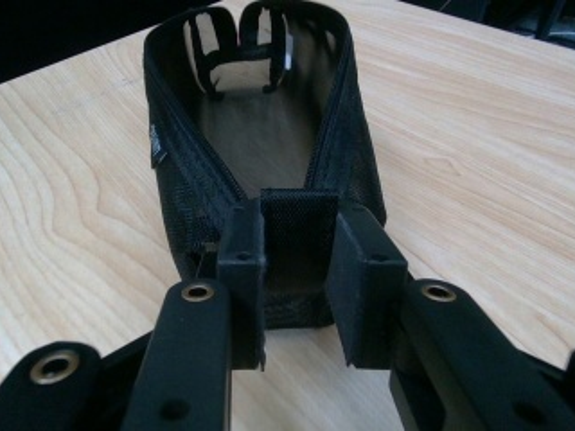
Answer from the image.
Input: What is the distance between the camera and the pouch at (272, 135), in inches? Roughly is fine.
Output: Around 10 in
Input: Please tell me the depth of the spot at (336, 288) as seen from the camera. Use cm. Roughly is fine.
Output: Around 9 cm
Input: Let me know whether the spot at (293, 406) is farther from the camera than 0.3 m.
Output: No
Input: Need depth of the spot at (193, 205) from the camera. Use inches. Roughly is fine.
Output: Around 5 in
